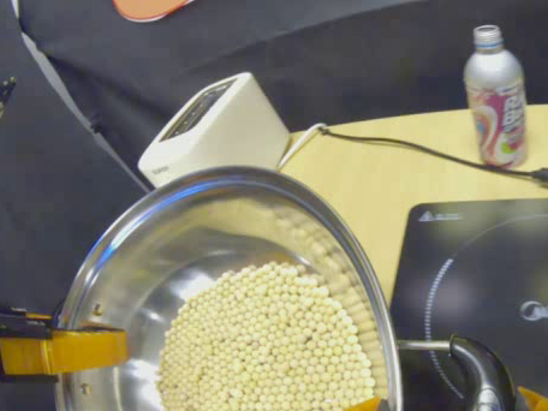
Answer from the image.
What's the 3D distance the spot at (434,119) to the spot at (295,377), in centimetres? Leave out the unit.
Answer:
44.2
Between the spot at (196,58) and the spot at (174,370), which is nearer the lens?
Answer:
spot at (174,370)
Can you estimate how far the spot at (171,231) is from the spot at (174,370), in centimetres? Leave out the unit.
Answer:
11.4
Please compute the straight-line distance between the spot at (215,182) and the spot at (196,58). (Unit: centimetres) Leave out the unit.
Answer:
41.4
Let me know whether the spot at (315,333) is farther from the camera than 10 centimeters. Yes or no?
Answer:
yes
Can you tell if the spot at (295,377) is closer to the camera than the spot at (434,119)? Yes or no?
Answer:
yes
Is the spot at (171,231) at less than 15 centimeters from the camera? Yes or no?
Answer:
no
